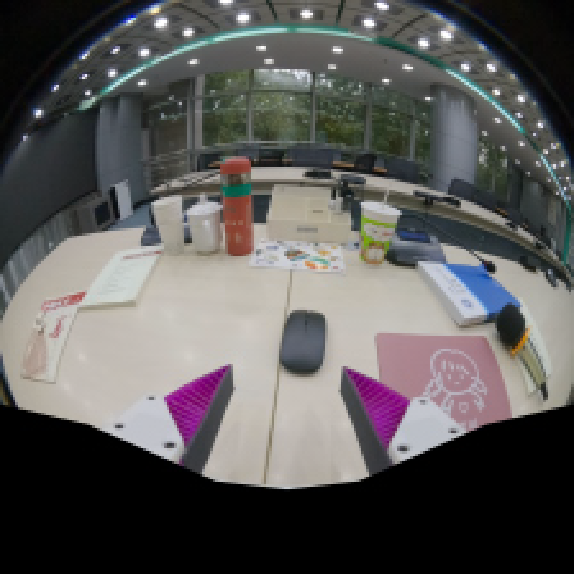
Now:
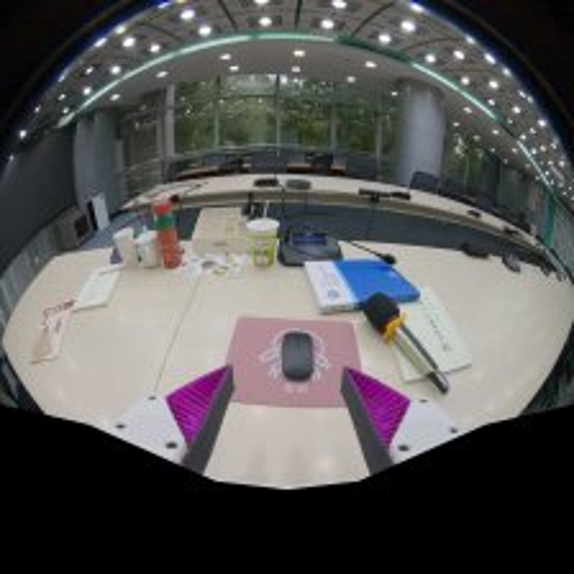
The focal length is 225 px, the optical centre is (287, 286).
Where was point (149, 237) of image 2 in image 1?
[208, 209]
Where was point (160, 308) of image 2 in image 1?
[237, 316]
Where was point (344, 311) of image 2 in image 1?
[478, 323]
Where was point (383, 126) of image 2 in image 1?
[415, 131]
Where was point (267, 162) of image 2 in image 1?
[309, 157]
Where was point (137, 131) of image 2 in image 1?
[162, 123]
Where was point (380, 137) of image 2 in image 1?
[413, 141]
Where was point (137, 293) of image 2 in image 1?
[188, 288]
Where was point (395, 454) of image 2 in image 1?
on the gripper
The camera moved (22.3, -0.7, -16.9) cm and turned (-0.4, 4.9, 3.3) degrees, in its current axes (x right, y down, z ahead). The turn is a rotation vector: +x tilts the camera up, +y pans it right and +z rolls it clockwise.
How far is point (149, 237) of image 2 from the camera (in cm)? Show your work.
Match in image 1: (208, 209)
Lens distortion: too large to triangulate
Depth by eye ≈ 62.0 cm
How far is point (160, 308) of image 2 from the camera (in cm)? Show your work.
Match in image 1: (237, 316)
Lens distortion: too large to triangulate
Depth by eye ≈ 51.5 cm
